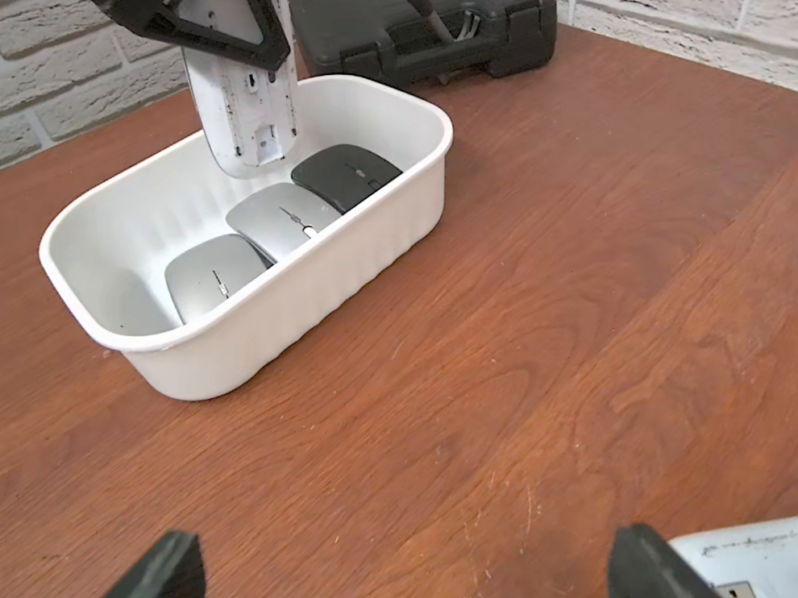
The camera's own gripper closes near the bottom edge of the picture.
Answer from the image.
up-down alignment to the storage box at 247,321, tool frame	6.4 cm down.
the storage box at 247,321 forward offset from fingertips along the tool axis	16.9 cm.
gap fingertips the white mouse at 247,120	28.3 cm.
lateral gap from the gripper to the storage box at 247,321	8.4 cm left.
